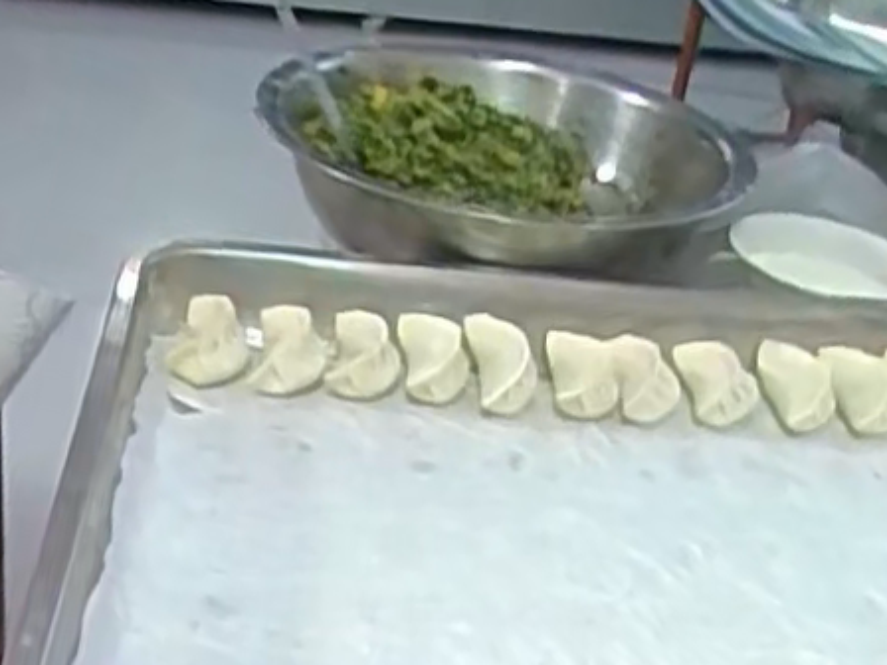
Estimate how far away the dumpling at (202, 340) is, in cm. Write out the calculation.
Opposite edges: (208, 294), (208, 386)
Actual size ~ 4.3 cm
Apparent size = 386 - 294 = 92 px
Focal length ~ 1260 px
Distance = focal length * actual size / apparent size = 1260 * 4.3 / 92 = 58.9 cm
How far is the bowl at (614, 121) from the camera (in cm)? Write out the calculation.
Opposite edges: (278, 142), (757, 170)
Actual size ~ 27.6 cm
Apparent size = sqrt((757 - 278)**2 + (170 - 142)**2) = 480 px
Distance = focal length * actual size / apparent size = 1260 * 27.6 / 480 = 72.5 cm
